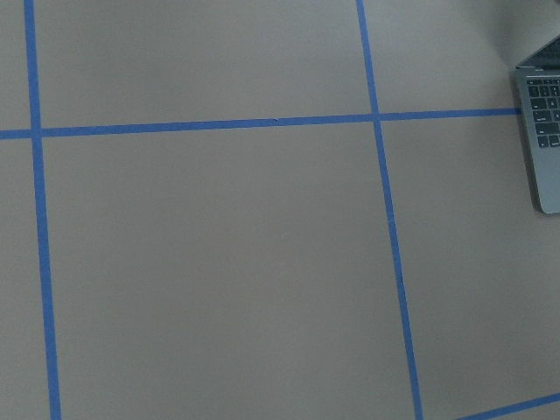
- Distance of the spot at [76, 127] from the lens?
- 0.449 m
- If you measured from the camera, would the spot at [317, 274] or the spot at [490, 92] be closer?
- the spot at [317, 274]
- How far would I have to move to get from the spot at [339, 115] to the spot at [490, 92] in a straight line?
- 0.233 m
